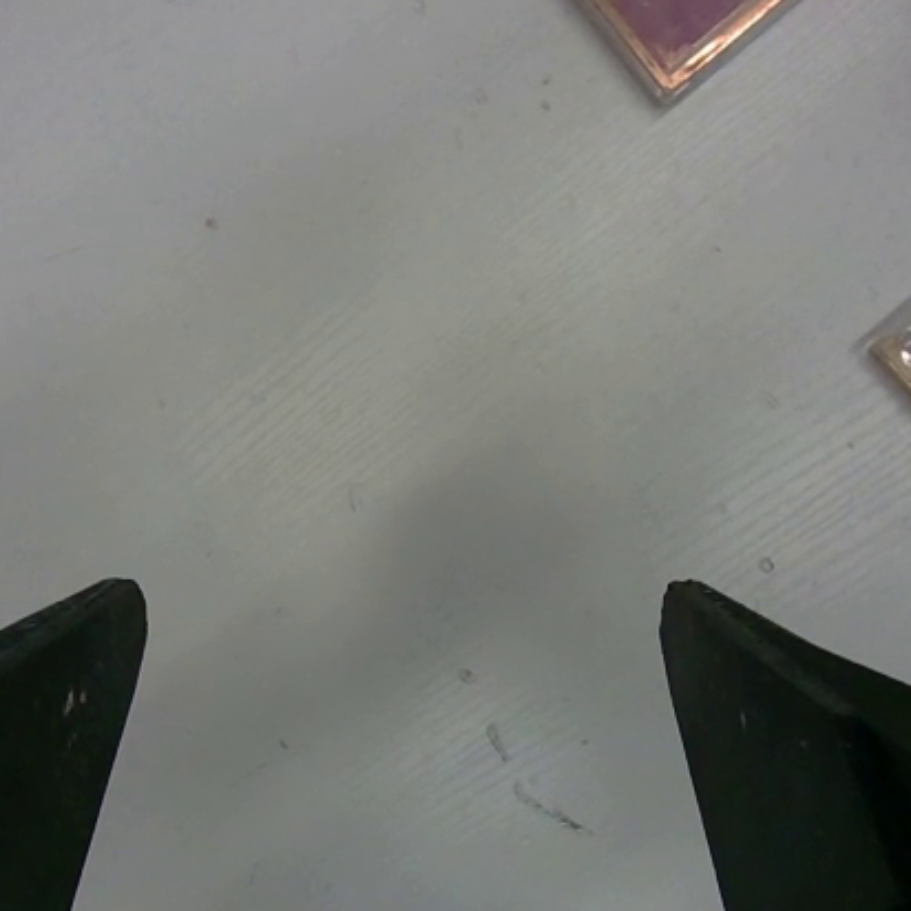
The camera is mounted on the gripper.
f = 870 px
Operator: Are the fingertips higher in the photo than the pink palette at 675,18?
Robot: no
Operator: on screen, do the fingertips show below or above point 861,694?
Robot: above
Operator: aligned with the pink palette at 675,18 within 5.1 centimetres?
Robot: no
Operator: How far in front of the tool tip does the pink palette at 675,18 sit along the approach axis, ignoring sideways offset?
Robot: approximately 16.2 centimetres
